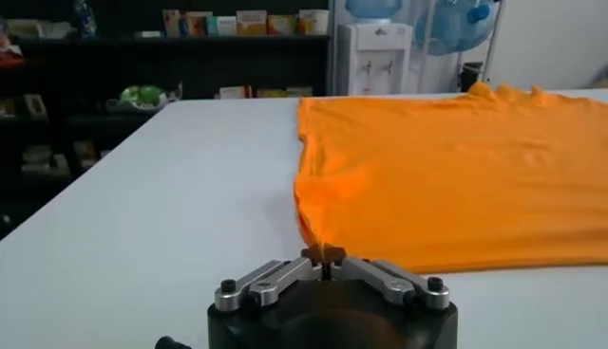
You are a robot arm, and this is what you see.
depth at the orange cloth at 446,170: 13.5in
depth at the point at 517,36: 70.8in
depth at the point at 316,124: 18.7in
